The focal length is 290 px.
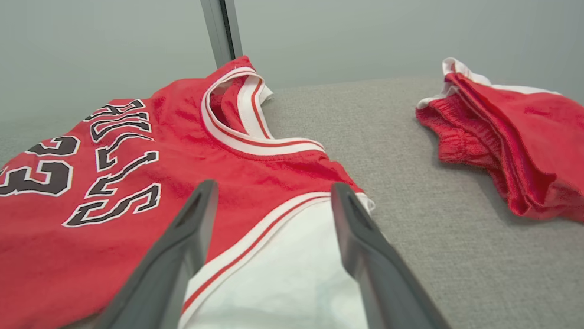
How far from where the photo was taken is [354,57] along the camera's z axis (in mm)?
647

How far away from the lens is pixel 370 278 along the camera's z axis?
7.2cm

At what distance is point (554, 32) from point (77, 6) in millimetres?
995

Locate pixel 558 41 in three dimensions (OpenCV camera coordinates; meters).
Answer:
(0.568, -0.262, 0.624)

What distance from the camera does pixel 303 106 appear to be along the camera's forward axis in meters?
0.348

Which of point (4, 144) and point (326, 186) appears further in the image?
point (4, 144)

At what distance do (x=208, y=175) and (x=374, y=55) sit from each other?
1.781 feet

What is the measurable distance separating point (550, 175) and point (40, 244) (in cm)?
32.3

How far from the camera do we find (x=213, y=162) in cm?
24.5

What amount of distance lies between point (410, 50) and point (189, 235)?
68.1 centimetres

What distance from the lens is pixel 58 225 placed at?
0.188 m

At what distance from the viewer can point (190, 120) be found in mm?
282

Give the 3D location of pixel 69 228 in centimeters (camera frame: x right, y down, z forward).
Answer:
(-15.3, 4.3, 18.7)

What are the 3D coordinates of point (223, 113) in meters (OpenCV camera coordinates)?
(-0.067, -0.050, 0.279)

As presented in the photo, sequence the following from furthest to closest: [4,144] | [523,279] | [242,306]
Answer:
[4,144], [523,279], [242,306]

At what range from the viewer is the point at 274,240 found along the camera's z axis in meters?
0.172

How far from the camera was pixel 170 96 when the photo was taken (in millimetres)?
302

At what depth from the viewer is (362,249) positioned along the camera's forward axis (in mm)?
79

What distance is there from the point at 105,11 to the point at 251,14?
0.303 meters

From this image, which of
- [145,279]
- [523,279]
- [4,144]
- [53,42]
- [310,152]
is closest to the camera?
[145,279]

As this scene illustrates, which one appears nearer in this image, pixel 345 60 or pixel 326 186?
pixel 326 186

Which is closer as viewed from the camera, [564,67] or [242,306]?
[242,306]

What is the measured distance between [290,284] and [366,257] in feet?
0.296
